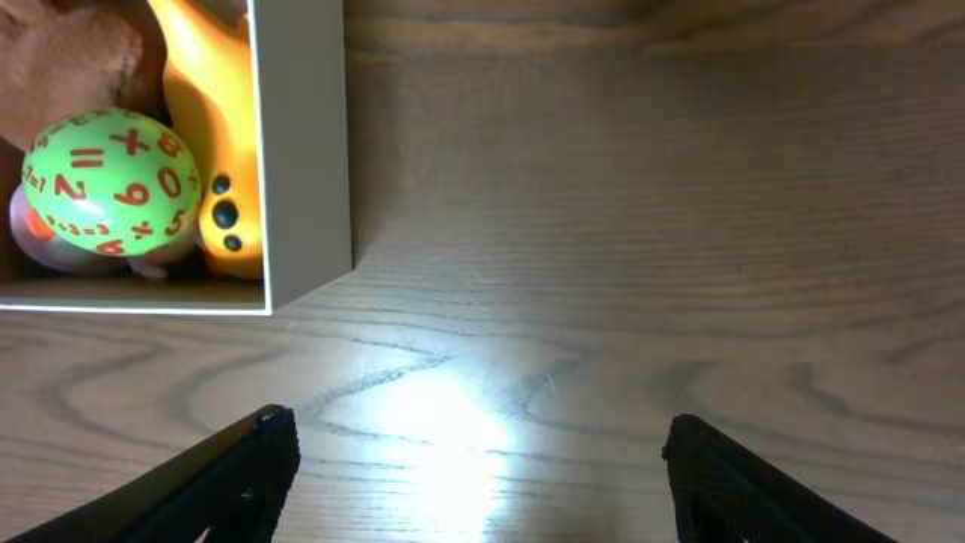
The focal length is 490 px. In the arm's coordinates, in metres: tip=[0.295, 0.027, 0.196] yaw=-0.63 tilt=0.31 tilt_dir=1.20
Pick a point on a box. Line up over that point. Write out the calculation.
Box: at (296, 27)
Spot straight below the gripper: (507, 282)
Gap right in the image: about -0.097 m
Gap up in the image: about 0.128 m
Image right, in the arm's axes = (cos(yaw), sin(yaw)) = (cos(-0.63), sin(-0.63)) = (0.808, -0.589)
Image up, in the arm's axes = (-sin(yaw), cos(yaw)) = (0.589, 0.808)
Move = gap right * image right + gap up * image up = -0.097 * (0.808, -0.589) + 0.128 * (0.589, 0.808) = (-0.003, 0.161) m
Target = tip + move = (0.295, 0.027) + (-0.003, 0.161) = (0.292, 0.188) m
Distance to move = sqrt((-0.003)^2 + 0.161^2) = 0.161 m
Lined up already (within 0.02 m)? 0.161 >= 0.02, so no
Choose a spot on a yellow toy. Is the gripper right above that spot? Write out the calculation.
Yellow toy: at (208, 83)
Spot straight below the gripper: (507, 282)
Gap right in the image: about -0.143 m
Gap up in the image: about 0.105 m
Image right, in the arm's axes = (cos(yaw), sin(yaw)) = (cos(-0.63), sin(-0.63)) = (0.808, -0.589)
Image up, in the arm's axes = (-sin(yaw), cos(yaw)) = (0.589, 0.808)
Move = gap right * image right + gap up * image up = -0.143 * (0.808, -0.589) + 0.105 * (0.589, 0.808) = (-0.054, 0.169) m
Target = tip + move = (0.295, 0.027) + (-0.054, 0.169) = (0.241, 0.196) m
Distance to move = sqrt((-0.054)^2 + 0.169^2) = 0.177 m
Lined up (within 0.02 m)? 0.177 >= 0.02, so no
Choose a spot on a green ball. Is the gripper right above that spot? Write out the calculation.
Green ball: at (112, 187)
Spot straight below the gripper: (507, 282)
Gap right in the image: about -0.158 m
Gap up in the image: about 0.053 m
Image right, in the arm's axes = (cos(yaw), sin(yaw)) = (cos(-0.63), sin(-0.63)) = (0.808, -0.589)
Image up, in the arm's axes = (-sin(yaw), cos(yaw)) = (0.589, 0.808)
Move = gap right * image right + gap up * image up = -0.158 * (0.808, -0.589) + 0.053 * (0.589, 0.808) = (-0.096, 0.136) m
Target = tip + move = (0.295, 0.027) + (-0.096, 0.136) = (0.199, 0.163) m
Distance to move = sqrt((-0.096)^2 + 0.136^2) = 0.166 m
Lined up (within 0.02 m)? 0.166 >= 0.02, so no
